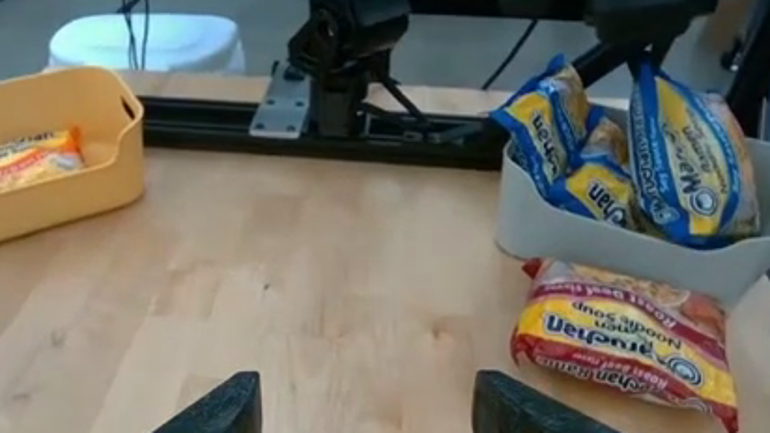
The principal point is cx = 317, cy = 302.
Q1. Where would the blue-and-yellow packet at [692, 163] be in the camera's coordinate system (x forward, y right, z up)? Give x, y, z in m.
A1. (0.401, 0.251, 0.093)

